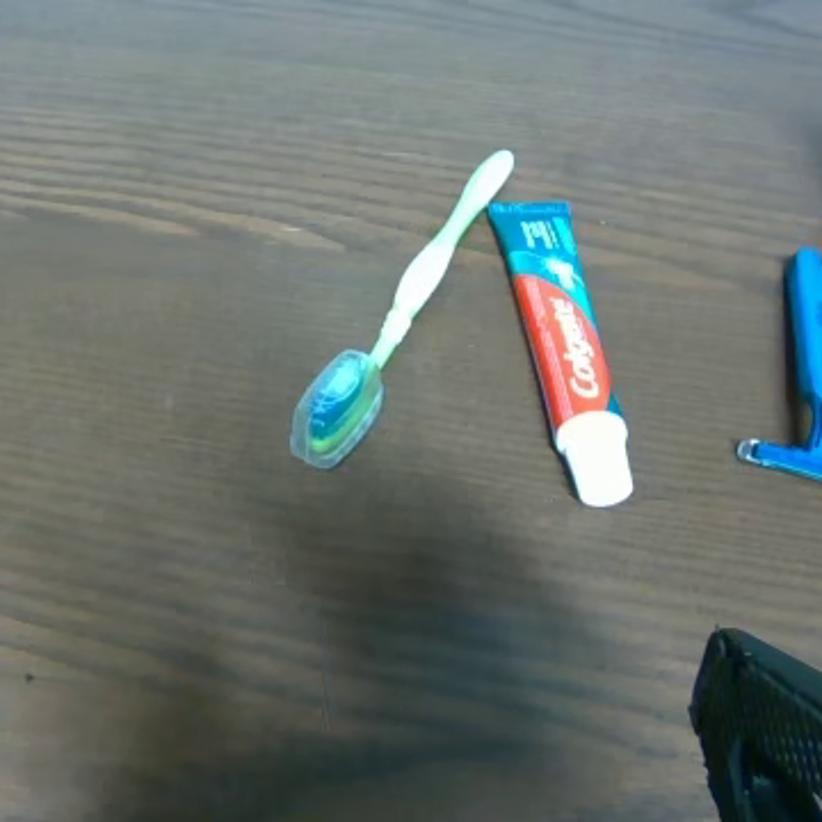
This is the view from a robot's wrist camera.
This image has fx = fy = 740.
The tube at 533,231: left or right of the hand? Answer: right
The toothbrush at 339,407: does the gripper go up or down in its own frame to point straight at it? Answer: down
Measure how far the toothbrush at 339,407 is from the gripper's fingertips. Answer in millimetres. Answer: 143 mm
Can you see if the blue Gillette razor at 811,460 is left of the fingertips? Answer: no
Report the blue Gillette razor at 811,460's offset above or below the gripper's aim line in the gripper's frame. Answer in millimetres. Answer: down by 45 mm
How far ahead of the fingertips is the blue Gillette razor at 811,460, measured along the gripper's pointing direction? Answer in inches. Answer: 5 in
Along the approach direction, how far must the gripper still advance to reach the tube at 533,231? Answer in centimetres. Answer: 22 cm
